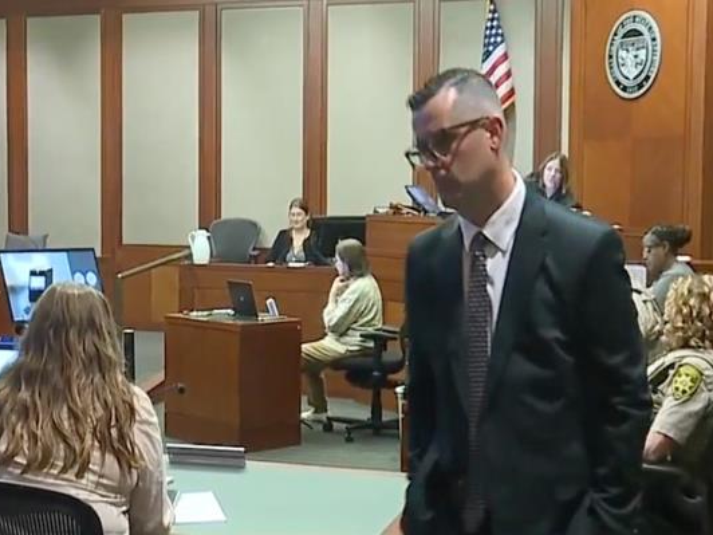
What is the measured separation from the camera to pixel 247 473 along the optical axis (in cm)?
298

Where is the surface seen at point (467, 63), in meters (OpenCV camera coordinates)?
(1.03, -1.89, 10.65)

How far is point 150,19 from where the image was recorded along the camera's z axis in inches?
461

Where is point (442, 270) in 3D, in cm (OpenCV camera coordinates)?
(14, 0, 188)

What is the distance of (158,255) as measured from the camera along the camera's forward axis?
11621 millimetres

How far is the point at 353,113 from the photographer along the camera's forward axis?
434 inches

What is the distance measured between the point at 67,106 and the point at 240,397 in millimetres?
6731

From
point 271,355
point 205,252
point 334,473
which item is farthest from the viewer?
point 205,252

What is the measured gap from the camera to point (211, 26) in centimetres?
1145

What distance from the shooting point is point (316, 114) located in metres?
11.1

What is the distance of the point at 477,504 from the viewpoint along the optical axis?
5.86 feet

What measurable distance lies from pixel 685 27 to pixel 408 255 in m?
6.25

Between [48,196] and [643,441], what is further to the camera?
[48,196]

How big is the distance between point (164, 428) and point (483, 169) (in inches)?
214

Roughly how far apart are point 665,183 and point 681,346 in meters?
4.48

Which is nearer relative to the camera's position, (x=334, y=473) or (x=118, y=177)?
(x=334, y=473)

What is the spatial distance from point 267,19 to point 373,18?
111 cm

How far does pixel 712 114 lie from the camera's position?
7677 mm

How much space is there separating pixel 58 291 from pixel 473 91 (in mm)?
1143

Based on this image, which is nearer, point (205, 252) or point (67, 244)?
point (205, 252)

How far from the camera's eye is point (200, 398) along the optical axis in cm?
656

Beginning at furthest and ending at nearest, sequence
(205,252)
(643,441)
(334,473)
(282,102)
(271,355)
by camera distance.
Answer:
(282,102)
(205,252)
(271,355)
(334,473)
(643,441)

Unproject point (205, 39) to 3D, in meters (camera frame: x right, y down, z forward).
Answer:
(-1.51, -2.28, 11.50)
